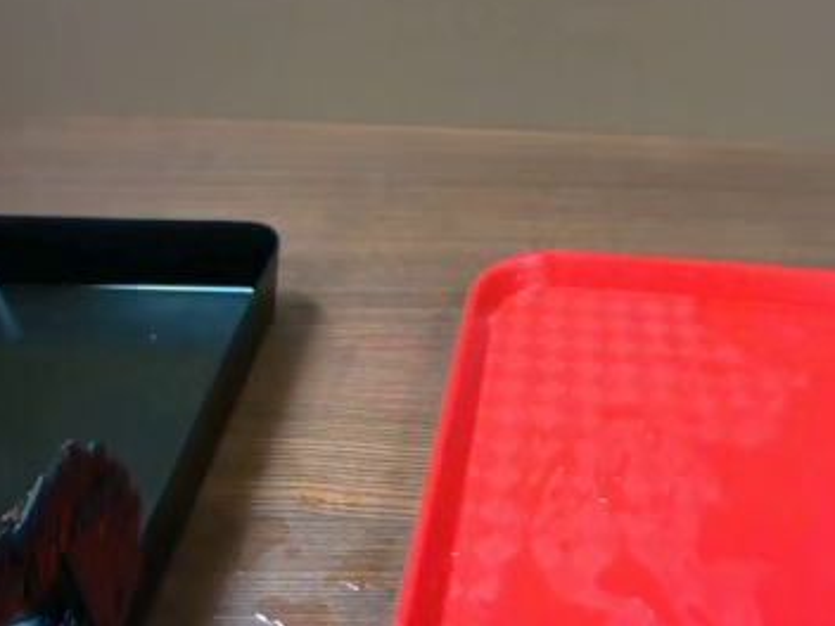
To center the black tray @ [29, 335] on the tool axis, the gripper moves 237 mm left and 140 mm down.
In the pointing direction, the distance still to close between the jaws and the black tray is 238 mm.
